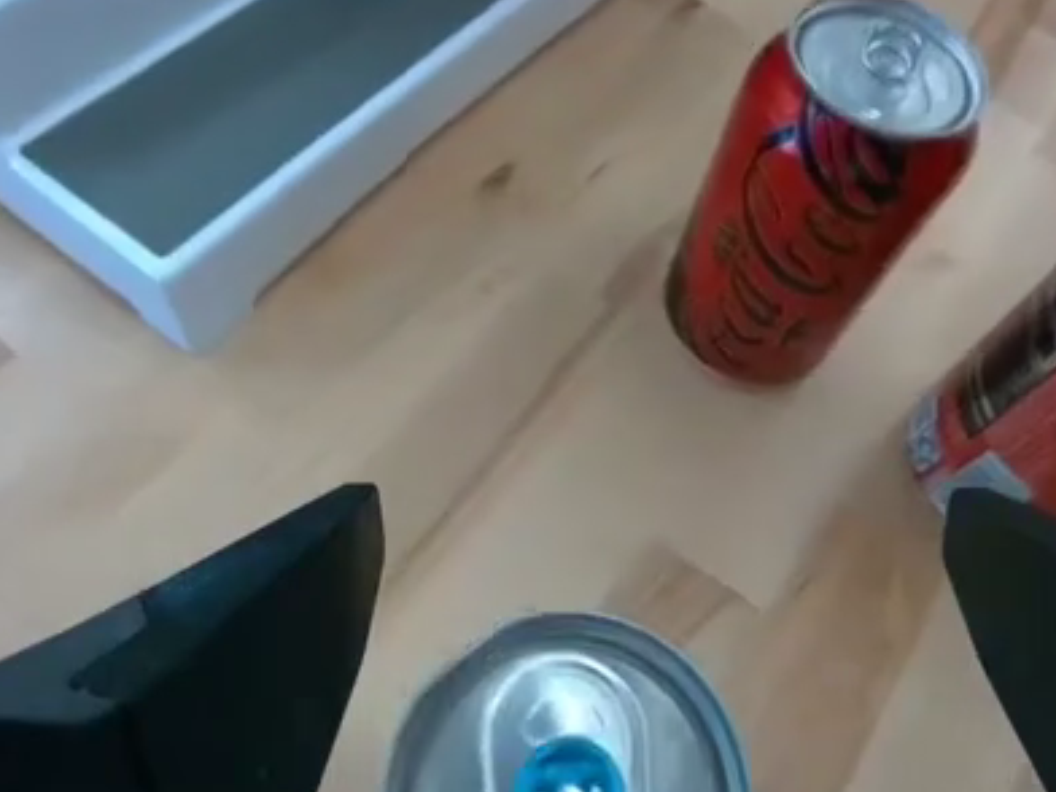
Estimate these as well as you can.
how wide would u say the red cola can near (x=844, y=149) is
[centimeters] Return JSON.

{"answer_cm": 5.9}

